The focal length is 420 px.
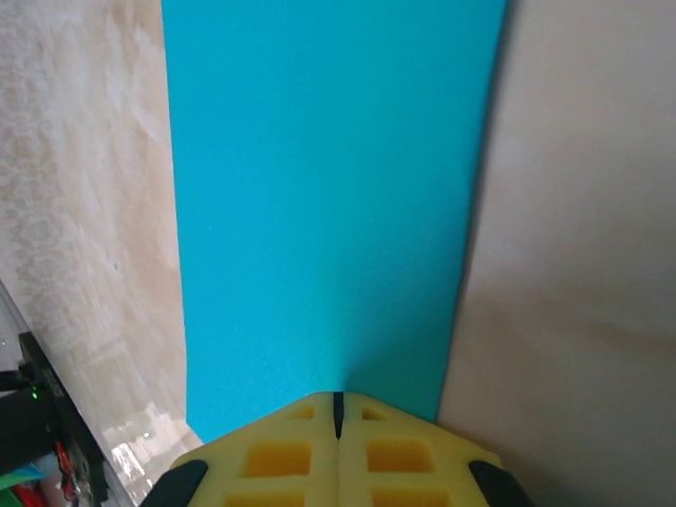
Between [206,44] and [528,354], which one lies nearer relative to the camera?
[528,354]

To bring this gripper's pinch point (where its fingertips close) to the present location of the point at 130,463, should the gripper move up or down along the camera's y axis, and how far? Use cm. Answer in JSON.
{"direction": "down", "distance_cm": 8.9}

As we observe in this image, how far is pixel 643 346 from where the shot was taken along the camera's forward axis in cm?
5.2

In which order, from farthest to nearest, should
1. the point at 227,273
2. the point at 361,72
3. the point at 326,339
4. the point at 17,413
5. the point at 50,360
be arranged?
the point at 50,360 → the point at 17,413 → the point at 227,273 → the point at 326,339 → the point at 361,72

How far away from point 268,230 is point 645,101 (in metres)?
0.08

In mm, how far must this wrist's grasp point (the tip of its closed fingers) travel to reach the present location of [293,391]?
20

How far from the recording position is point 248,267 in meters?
0.11

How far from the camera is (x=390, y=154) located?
2.90 inches

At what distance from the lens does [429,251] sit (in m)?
0.07

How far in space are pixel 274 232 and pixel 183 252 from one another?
0.05 meters

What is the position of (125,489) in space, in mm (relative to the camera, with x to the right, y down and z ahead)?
(-146, 159, 282)

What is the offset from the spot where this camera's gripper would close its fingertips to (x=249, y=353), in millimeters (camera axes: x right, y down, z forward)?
(-26, -8, 27)

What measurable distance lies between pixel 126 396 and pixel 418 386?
19.9cm

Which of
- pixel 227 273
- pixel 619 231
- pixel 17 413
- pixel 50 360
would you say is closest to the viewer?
pixel 619 231

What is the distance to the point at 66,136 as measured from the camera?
195mm

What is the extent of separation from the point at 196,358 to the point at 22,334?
0.39 meters

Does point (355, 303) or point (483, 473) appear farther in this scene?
point (355, 303)

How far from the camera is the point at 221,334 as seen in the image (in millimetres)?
129

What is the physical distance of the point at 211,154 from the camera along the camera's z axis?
4.38 inches

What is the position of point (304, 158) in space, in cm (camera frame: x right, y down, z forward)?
(-0.7, -2.1, 8.9)

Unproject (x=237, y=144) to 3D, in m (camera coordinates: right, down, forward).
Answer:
(-0.025, -0.028, 0.103)

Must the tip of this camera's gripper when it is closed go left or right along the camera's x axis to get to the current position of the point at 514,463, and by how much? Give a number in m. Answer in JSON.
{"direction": "right", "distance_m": 0.029}

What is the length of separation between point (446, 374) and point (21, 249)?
1.304 feet

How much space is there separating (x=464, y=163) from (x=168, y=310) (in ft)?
0.42

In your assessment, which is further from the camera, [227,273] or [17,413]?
[17,413]

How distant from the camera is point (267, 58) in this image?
8.9 centimetres

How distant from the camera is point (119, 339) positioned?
207 mm
